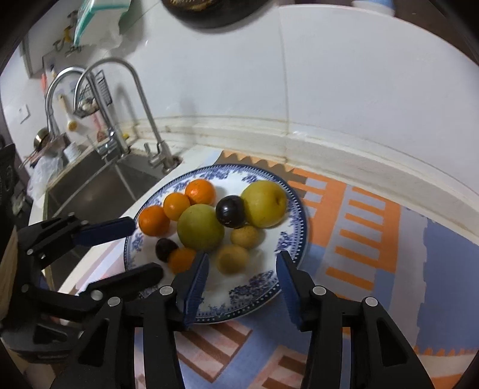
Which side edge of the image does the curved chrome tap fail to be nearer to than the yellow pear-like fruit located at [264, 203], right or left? right
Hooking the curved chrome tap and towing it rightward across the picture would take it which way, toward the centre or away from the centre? toward the centre
